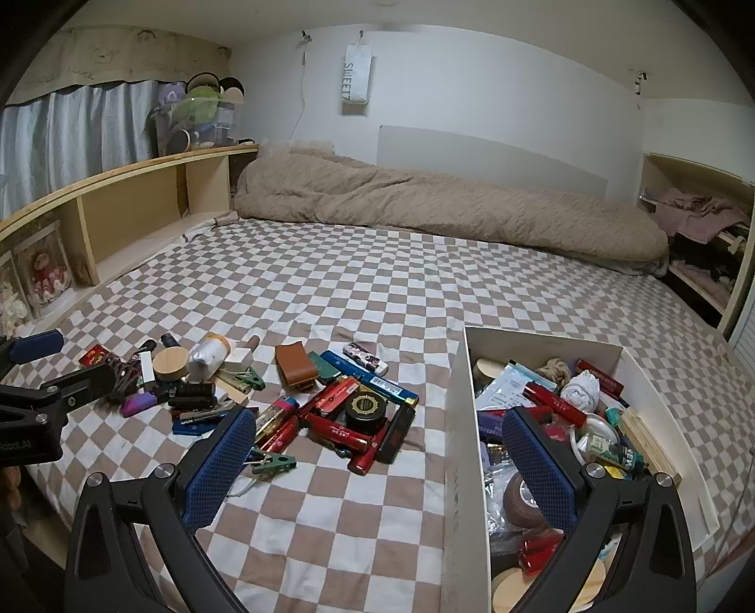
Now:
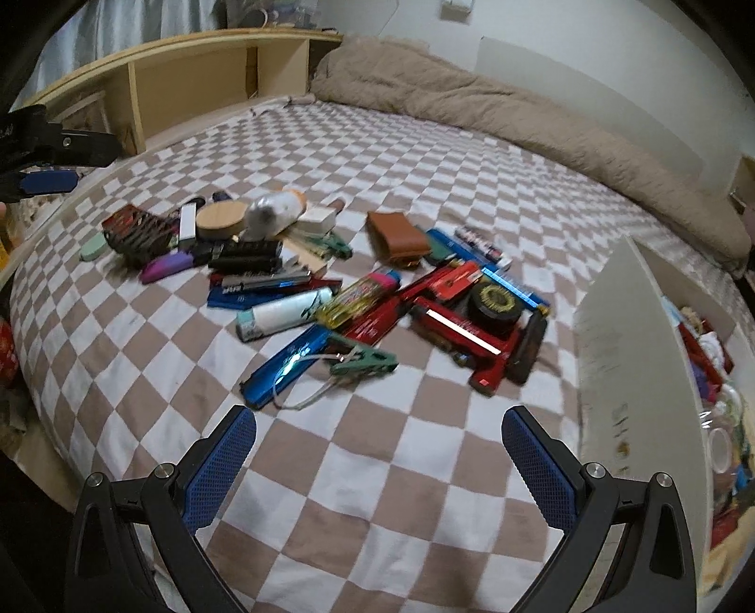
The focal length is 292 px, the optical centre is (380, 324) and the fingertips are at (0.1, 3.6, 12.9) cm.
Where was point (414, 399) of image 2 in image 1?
[309, 483]
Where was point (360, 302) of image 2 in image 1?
[270, 423]
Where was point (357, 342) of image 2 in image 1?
[268, 452]
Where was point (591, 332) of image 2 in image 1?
[450, 410]
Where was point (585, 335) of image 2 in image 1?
[448, 413]
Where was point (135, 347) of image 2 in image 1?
[129, 463]
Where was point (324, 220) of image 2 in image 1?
[243, 361]
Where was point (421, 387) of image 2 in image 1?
[314, 475]
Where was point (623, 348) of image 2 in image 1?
[459, 424]
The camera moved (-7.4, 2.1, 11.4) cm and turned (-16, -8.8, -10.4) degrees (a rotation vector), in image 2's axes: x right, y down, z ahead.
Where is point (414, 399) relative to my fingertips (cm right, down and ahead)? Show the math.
Match in image 1: (309, 483)
Lens distortion: too large to triangulate
Depth by eye ≈ 19.5 cm
Right of the camera = (x - centre x) · depth / focal length = (414 - 380) · 19.5 / 292 = 2.3 cm
Down from the camera = (y - centre y) · depth / focal length = (399 - 324) · 19.5 / 292 = 5.0 cm
From the fingertips = (right, down, depth) - fingertips = (2.3, 5.0, 19.5) - (0.1, 3.6, 12.9) = (2.2, 1.4, 6.6) cm
Would the fingertips close on that exact spot? no
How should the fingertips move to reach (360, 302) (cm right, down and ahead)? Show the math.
Match in image 1: (270, 423)
Lens distortion: too large to triangulate
Depth by eye ≈ 23.1 cm
Right of the camera = (x - centre x) · depth / focal length = (360 - 380) · 23.1 / 292 = -1.6 cm
Down from the camera = (y - centre y) · depth / focal length = (302 - 324) · 23.1 / 292 = -1.7 cm
From the fingertips = (right, down, depth) - fingertips = (-1.6, -1.7, 23.1) - (0.1, 3.6, 12.9) = (-1.7, -5.3, 10.2) cm
Would the fingertips close on that exact spot? no
